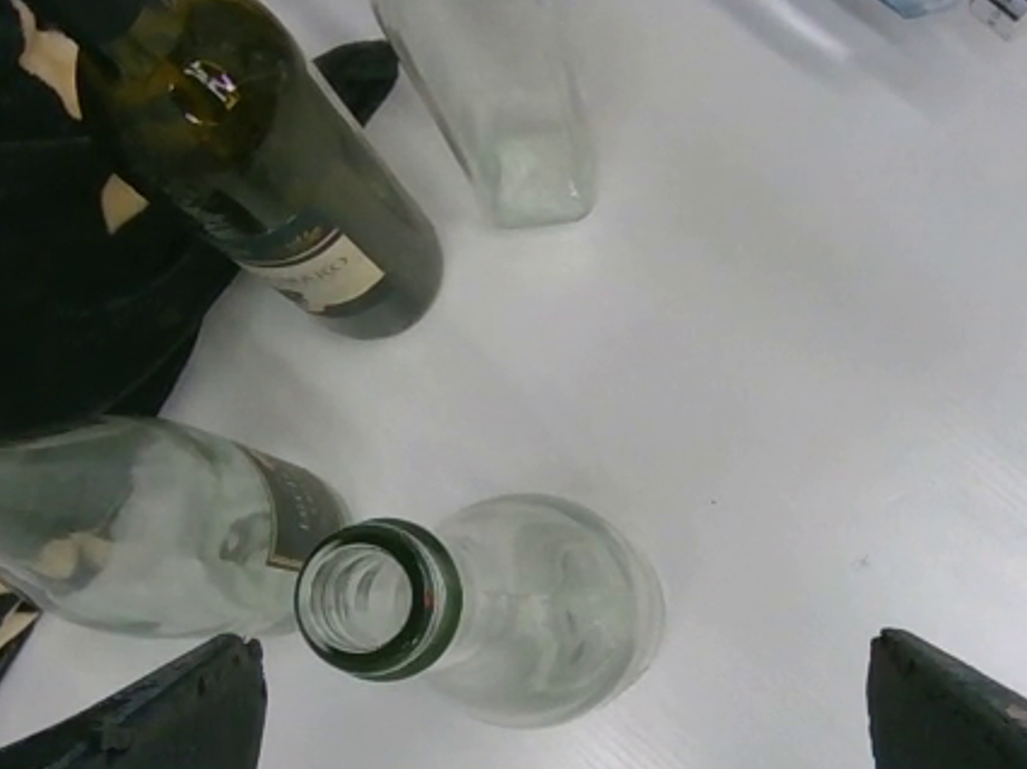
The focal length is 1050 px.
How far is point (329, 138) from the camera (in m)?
0.366
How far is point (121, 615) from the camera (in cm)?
34.8
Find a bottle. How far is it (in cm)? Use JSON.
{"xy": [227, 133], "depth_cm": 32.9}
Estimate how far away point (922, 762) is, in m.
0.124
